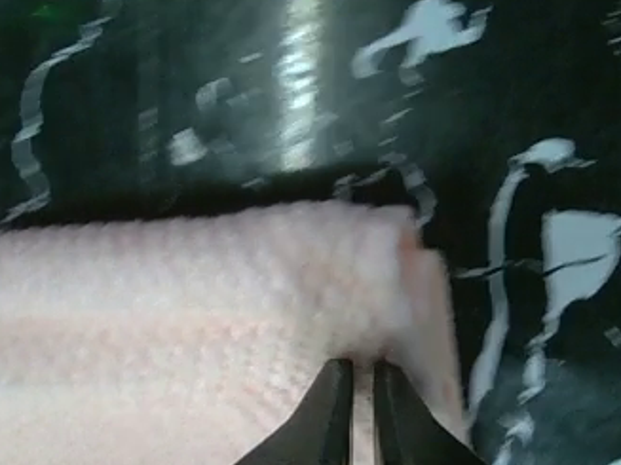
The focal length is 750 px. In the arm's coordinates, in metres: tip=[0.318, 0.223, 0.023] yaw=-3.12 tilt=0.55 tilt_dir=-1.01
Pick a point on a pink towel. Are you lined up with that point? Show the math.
Pink towel: at (99, 361)
Where the gripper would land: (361, 380)
Offset right in the picture ≈ -0.058 m
Offset up in the picture ≈ -0.003 m
Picture right, in the arm's axes = (cos(yaw), sin(yaw)) = (cos(-3.12), sin(-3.12)) = (-1.000, -0.022)
Picture up, in the arm's axes = (-sin(yaw), cos(yaw)) = (0.022, -1.000)
Move = offset right × picture right + offset up × picture up = -0.058 × (-1.000, -0.022) + (-0.003) × (0.022, -1.000) = (0.058, 0.004) m
Goal = tip + move = (0.318, 0.223) + (0.058, 0.004) = (0.376, 0.227) m
Length of the move = √(0.058² + 0.004²) = 0.058 m
Lined up (within 0.02 m)? 0.058 ≥ 0.02, so no
